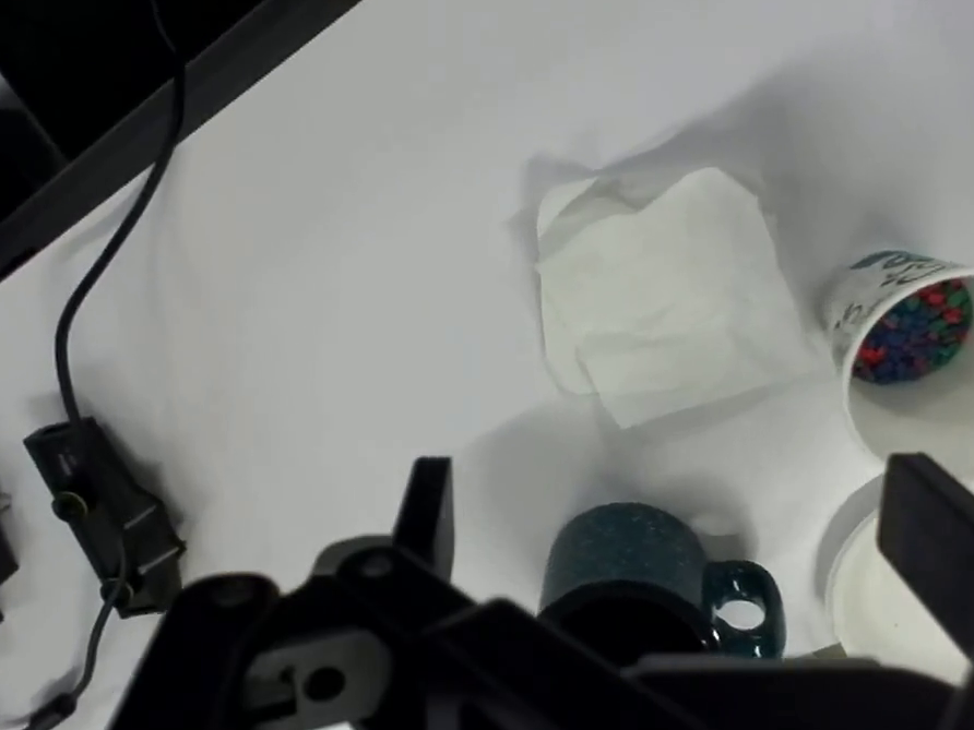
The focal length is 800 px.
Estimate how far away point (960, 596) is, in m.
0.133
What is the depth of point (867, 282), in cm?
36.4
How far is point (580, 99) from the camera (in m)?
0.394
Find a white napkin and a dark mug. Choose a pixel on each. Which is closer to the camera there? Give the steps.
White napkin: pixel (673, 319), depth ≈ 42.7 cm
Dark mug: pixel (633, 591), depth ≈ 37.9 cm
Comparison: 37.9 < 42.7
Closer to the camera: dark mug
